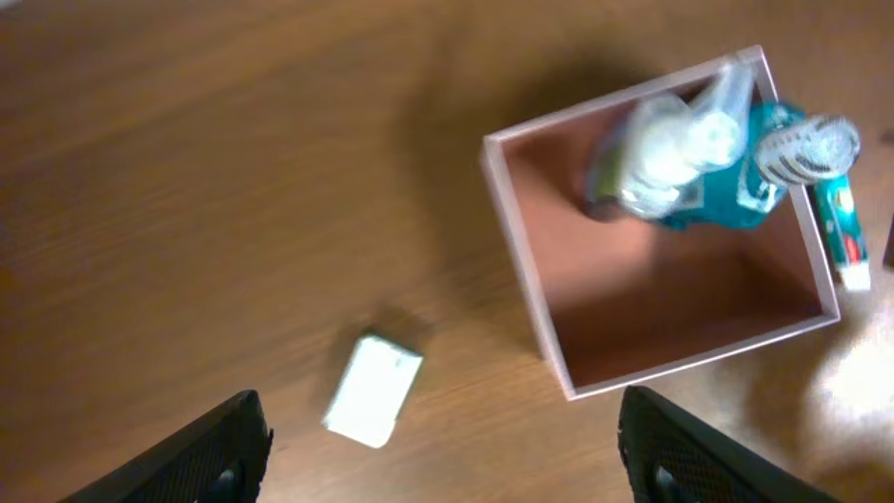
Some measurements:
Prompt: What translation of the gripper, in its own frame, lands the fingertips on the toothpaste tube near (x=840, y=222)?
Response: 32.7cm right, 7.0cm down and 27.8cm forward

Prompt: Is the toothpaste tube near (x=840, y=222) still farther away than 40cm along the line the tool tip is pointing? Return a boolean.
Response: false

